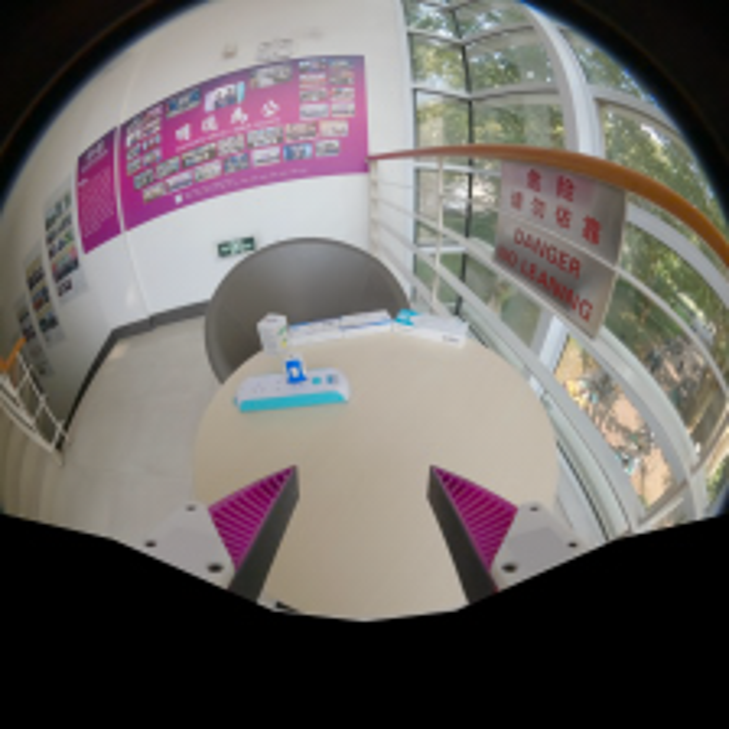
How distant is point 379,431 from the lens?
0.415m

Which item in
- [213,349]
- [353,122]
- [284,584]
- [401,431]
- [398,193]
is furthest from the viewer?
[398,193]

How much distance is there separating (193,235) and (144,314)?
968 millimetres

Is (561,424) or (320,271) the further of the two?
(561,424)

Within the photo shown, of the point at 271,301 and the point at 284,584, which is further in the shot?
the point at 271,301

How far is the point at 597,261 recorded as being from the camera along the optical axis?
14.56 inches

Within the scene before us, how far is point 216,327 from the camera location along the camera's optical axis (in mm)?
961

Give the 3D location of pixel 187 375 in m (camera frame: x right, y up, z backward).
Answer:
(-1.244, -0.087, -1.714)

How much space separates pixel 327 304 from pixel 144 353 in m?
1.943

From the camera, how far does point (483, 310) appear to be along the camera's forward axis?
0.848m

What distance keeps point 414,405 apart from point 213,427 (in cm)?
33.7

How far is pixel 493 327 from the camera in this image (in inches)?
30.46

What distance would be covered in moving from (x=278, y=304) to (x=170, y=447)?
1006 mm

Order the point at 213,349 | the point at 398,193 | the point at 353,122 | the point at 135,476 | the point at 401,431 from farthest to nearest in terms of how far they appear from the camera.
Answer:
1. the point at 398,193
2. the point at 353,122
3. the point at 135,476
4. the point at 213,349
5. the point at 401,431

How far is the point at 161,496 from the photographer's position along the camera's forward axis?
1.012 m

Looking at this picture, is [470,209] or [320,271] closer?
[320,271]

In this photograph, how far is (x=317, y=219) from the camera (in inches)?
82.00

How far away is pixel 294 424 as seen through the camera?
426mm

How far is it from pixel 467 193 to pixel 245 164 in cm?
194.8

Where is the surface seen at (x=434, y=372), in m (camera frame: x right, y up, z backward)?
(0.127, -0.017, -0.512)

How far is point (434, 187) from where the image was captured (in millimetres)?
2125

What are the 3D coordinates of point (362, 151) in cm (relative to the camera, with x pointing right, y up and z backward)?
(-1.6, 165.3, -176.4)

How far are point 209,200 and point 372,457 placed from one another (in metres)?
2.356
